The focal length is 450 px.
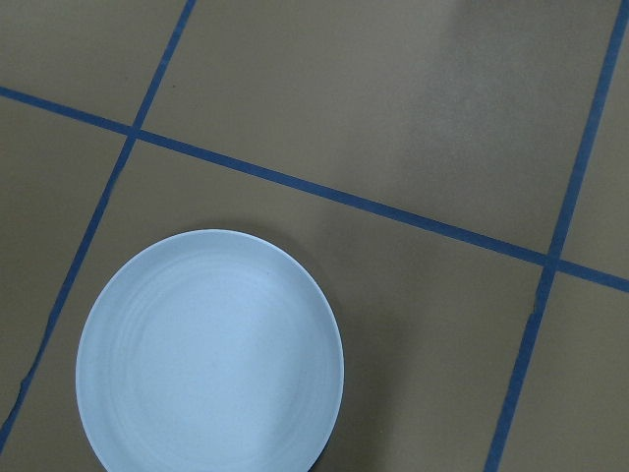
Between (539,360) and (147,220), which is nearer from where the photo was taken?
(539,360)

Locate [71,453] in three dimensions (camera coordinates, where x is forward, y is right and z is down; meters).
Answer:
(0.403, -0.218, 0.196)

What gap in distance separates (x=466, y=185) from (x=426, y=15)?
17.0 cm

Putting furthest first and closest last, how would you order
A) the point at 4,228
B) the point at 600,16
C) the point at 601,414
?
the point at 4,228, the point at 600,16, the point at 601,414

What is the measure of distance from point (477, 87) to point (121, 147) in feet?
1.129

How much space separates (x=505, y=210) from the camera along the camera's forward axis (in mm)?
387

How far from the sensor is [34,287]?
1.437 feet

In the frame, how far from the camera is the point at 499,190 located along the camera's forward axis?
1.282ft

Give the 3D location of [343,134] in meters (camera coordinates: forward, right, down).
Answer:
(0.420, 0.026, -0.093)

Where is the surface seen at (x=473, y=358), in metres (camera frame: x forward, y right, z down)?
(0.371, 0.129, 0.101)

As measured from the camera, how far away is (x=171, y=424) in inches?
15.25

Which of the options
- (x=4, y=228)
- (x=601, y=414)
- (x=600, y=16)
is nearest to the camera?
(x=601, y=414)

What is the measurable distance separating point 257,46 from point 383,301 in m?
0.275

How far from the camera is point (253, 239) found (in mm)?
388

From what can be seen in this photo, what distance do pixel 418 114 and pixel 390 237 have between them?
11.6 cm

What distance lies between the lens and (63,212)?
1.469 feet

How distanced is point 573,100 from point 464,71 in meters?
0.097

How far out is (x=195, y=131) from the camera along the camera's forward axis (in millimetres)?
442

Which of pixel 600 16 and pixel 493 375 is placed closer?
pixel 493 375

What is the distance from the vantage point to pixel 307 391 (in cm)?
37.6

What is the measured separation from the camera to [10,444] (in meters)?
0.413

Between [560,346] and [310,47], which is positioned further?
[310,47]

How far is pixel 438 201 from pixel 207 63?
0.263 metres
